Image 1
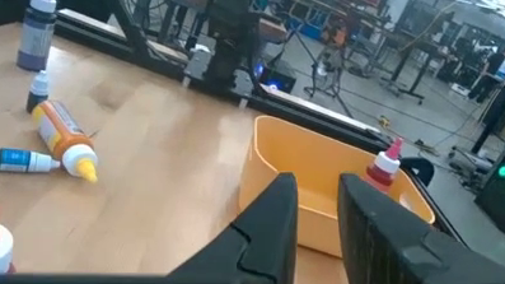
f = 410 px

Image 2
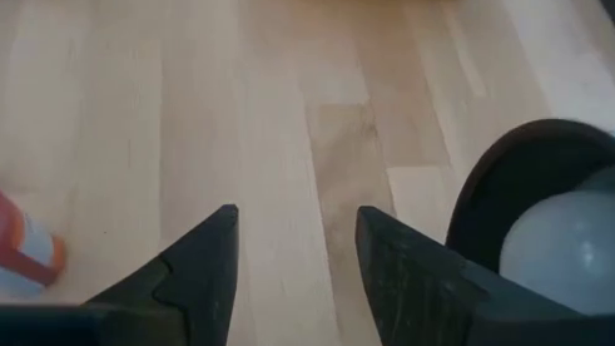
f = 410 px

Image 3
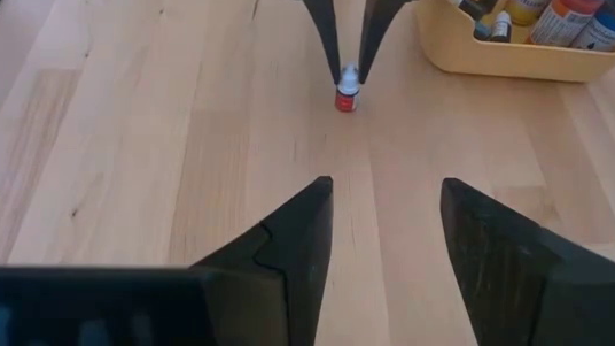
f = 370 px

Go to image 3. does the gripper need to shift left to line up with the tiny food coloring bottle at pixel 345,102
yes
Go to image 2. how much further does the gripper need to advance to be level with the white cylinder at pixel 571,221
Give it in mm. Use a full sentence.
Moving straight along its axis, the tool tip reaches the level of the white cylinder at pixel 571,221 after 25 millimetres.
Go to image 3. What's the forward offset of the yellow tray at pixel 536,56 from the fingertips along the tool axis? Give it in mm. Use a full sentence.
Only counting the approach direction, the yellow tray at pixel 536,56 is forward of the fingertip plane by 214 millimetres.
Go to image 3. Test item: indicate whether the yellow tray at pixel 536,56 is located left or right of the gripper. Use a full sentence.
Horizontally, the yellow tray at pixel 536,56 is offset from the gripper to the right.
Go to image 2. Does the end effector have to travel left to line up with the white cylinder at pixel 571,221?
no
